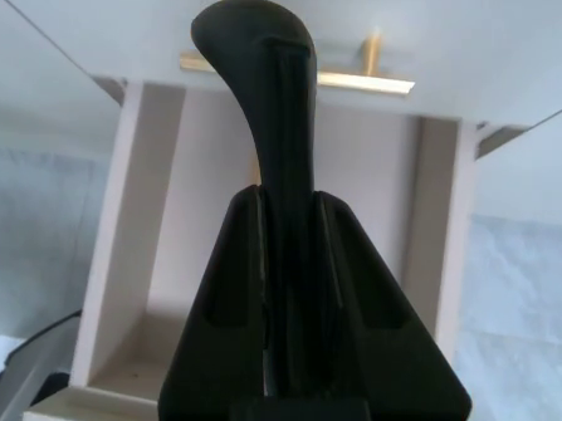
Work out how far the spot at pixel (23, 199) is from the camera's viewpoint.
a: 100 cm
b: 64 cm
a
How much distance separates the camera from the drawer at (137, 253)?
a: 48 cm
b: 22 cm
a
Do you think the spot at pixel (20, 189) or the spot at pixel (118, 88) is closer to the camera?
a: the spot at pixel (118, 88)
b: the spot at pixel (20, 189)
a
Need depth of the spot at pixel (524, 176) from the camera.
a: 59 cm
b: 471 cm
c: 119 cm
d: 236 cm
a
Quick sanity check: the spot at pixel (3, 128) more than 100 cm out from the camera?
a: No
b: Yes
a
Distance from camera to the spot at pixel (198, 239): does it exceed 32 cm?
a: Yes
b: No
a
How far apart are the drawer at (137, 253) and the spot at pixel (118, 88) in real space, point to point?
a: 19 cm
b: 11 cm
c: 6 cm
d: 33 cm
a
